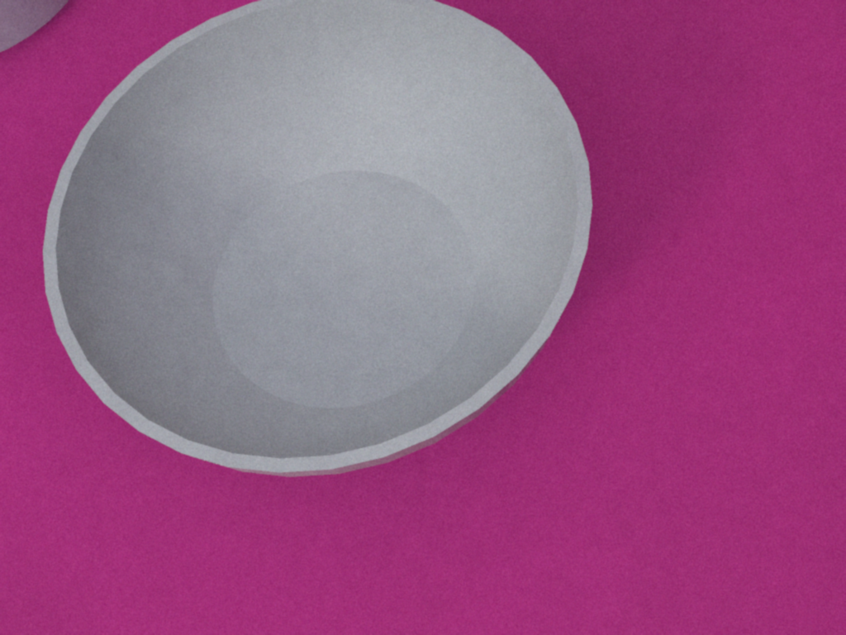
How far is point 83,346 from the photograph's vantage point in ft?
0.926

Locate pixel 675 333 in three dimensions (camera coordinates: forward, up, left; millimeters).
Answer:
(309, -4, -60)

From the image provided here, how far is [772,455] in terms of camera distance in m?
0.293

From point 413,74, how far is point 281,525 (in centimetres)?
11.5

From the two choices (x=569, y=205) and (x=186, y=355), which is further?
(x=186, y=355)

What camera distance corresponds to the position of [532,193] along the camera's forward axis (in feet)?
1.008

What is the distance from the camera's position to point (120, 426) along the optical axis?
31.7 centimetres

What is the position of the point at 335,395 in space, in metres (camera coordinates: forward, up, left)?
(0.309, -0.019, 0.021)

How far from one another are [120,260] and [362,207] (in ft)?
0.204

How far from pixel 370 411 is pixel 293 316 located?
0.034 metres

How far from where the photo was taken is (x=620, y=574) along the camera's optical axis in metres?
0.285

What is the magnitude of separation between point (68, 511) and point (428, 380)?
0.092m

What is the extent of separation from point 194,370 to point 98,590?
0.055 meters

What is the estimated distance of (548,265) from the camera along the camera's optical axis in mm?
295

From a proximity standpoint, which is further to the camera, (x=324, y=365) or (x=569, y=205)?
(x=324, y=365)

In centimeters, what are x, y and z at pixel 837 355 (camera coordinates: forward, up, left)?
(30.1, -0.9, -9.6)

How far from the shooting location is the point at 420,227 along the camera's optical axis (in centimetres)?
32.6

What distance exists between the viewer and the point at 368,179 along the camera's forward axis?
0.334m

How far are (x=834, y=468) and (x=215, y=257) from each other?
15.8cm

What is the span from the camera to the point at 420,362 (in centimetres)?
30.9
